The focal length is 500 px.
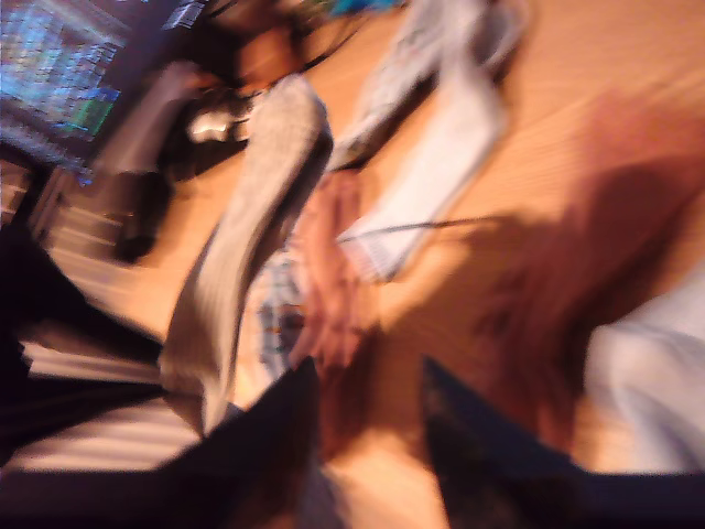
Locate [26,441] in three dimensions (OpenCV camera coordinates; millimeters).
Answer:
(-129, 67, 193)

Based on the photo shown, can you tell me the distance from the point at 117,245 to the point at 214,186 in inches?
10.52

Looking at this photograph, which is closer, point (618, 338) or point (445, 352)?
point (618, 338)

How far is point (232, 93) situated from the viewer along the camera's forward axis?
72.2 cm

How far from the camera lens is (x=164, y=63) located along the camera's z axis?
68.5 cm

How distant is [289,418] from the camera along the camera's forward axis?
9.6 cm

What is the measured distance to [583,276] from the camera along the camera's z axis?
0.243 metres

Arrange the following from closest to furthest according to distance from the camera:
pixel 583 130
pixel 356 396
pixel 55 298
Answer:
1. pixel 55 298
2. pixel 583 130
3. pixel 356 396

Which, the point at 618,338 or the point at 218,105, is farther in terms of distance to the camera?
the point at 218,105

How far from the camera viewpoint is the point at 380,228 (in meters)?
0.396

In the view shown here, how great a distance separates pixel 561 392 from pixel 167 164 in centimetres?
78.4

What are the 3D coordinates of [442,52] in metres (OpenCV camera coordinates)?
(0.066, -0.171, 0.399)

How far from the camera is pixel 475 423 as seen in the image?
0.093m

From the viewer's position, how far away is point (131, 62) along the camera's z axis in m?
0.669

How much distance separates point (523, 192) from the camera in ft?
1.043

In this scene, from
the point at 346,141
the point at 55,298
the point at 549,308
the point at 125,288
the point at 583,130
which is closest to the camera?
the point at 55,298

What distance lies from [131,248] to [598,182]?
800 millimetres

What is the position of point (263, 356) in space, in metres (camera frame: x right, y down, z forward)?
(-0.076, 0.071, 0.394)

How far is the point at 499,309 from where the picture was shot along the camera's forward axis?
0.281 metres

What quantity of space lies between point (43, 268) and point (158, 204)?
0.694m

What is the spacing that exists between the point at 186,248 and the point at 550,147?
55.9 cm

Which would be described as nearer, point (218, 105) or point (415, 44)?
point (415, 44)
